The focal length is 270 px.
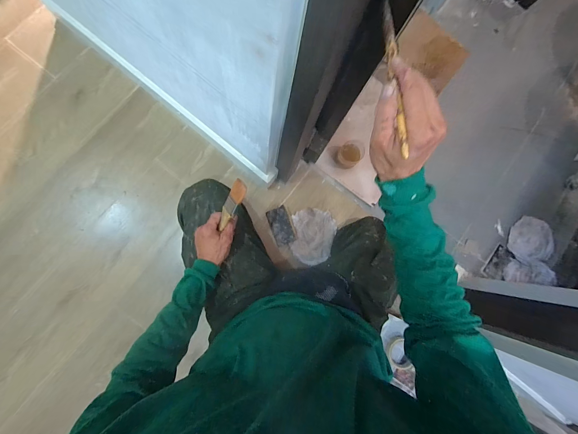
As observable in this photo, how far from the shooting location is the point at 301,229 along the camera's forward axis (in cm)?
87.9

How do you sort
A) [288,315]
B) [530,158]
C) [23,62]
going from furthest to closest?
[530,158], [23,62], [288,315]

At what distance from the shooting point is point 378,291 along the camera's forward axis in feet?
2.095

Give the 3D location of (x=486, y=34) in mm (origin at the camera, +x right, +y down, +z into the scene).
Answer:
(790, -731, 1080)

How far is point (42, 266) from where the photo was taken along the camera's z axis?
81.1cm

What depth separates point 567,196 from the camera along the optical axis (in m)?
1.021

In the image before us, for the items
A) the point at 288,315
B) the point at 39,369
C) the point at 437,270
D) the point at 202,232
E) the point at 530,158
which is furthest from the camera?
the point at 530,158

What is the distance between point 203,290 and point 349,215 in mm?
550

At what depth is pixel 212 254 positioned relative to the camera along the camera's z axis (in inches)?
21.83

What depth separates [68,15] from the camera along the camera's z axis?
0.798 m

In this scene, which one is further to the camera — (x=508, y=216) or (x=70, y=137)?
(x=508, y=216)

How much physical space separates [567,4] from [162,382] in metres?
1.789

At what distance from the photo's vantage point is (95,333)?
794 mm

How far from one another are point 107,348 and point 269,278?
0.562m

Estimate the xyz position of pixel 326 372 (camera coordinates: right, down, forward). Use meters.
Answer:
(0.058, 0.241, 0.418)

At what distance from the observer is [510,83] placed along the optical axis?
1064mm

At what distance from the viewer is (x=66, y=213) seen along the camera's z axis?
0.833 meters

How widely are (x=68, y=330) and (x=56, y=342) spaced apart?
0.165ft

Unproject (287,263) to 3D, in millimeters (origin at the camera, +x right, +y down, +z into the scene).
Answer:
(-4, 151, 871)

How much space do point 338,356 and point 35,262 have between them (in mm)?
921

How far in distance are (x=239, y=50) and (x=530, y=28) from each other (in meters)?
1.346

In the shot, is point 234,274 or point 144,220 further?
point 144,220
